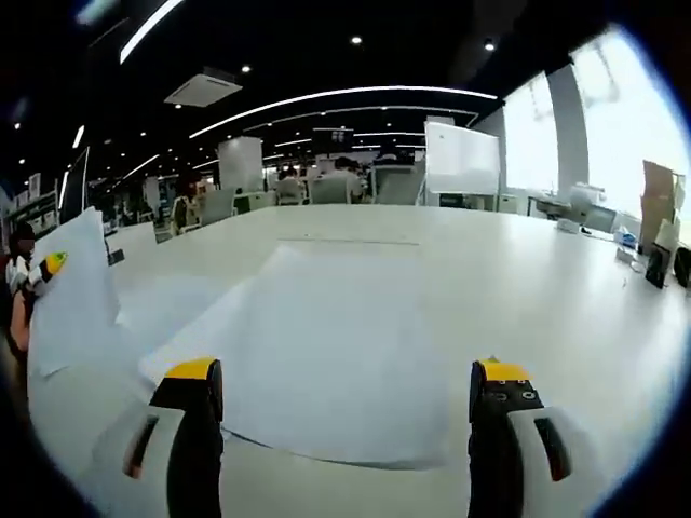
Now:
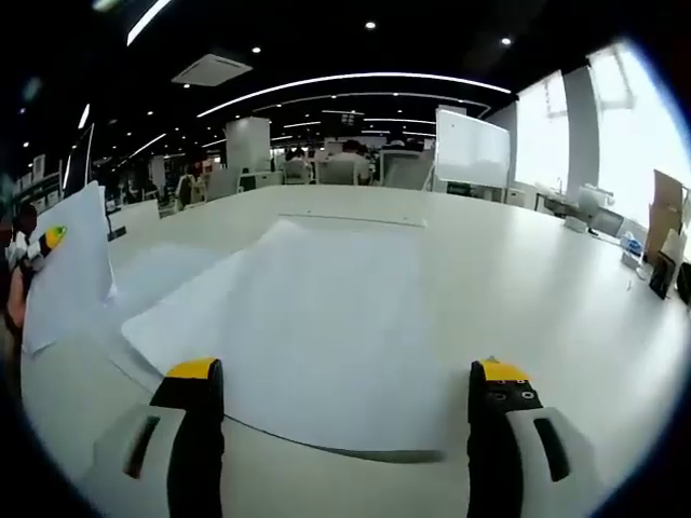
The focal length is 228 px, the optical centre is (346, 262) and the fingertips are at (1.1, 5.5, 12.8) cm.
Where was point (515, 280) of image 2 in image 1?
[511, 290]
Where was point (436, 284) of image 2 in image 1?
[434, 302]
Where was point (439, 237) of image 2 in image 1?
[435, 254]
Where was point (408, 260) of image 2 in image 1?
[406, 280]
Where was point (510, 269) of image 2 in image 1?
[506, 277]
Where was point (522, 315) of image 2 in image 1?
[518, 324]
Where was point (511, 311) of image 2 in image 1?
[507, 321]
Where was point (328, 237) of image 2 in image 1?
[327, 262]
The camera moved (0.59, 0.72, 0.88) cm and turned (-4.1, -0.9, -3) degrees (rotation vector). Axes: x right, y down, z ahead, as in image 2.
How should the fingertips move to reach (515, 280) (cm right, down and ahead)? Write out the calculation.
In image 1: (511, 290)
Lens distortion: too large to triangulate
Depth ≈ 21.0 cm
Right of the camera ≈ 19.7 cm
Down from the camera ≈ 2.1 cm
Offset = (right, down, depth) - fingertips = (19.7, 2.1, 21.0) - (1.1, 5.5, 12.8) = (18.6, -3.4, 8.2) cm
Between the fingers? no
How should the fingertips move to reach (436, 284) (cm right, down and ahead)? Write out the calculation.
In image 1: (434, 302)
Lens distortion: small
Corrected for the turn = (434, 302) rotated by (4.1, 0.9, 3) degrees = (435, 290)
Shift in y = 290 - 284 = 6 px, too small to triangulate
Depth ≈ 20.8 cm
Right of the camera ≈ 8.8 cm
Down from the camera ≈ 2.2 cm
Offset = (right, down, depth) - fingertips = (8.8, 2.2, 20.8) - (1.1, 5.5, 12.8) = (7.7, -3.3, 8.0) cm
Between the fingers? no
